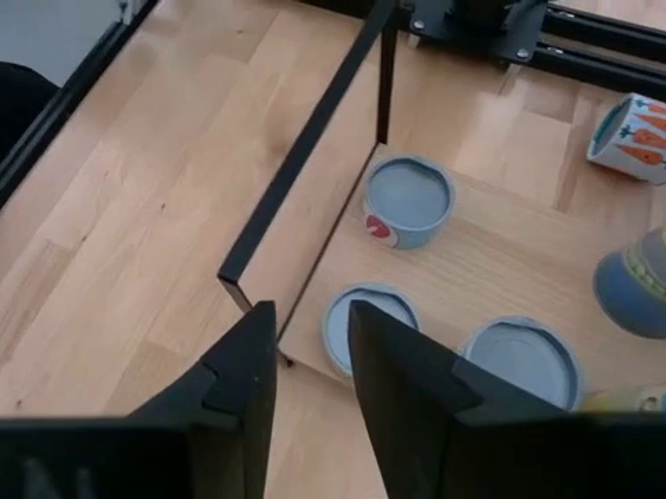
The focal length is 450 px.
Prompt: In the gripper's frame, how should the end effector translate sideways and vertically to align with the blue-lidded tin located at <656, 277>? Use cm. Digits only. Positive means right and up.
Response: [21.5, -5.2]

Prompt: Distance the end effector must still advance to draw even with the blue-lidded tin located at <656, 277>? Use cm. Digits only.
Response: 14.3

